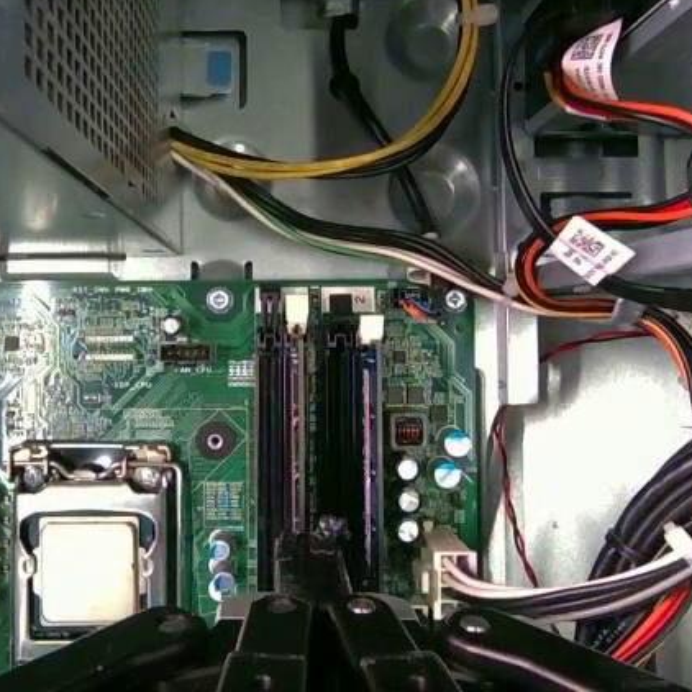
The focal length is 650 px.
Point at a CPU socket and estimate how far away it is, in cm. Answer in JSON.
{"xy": [97, 535], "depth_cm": 19.3}
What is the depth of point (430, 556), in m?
0.178
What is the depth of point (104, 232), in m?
0.164
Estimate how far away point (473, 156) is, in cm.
21.2
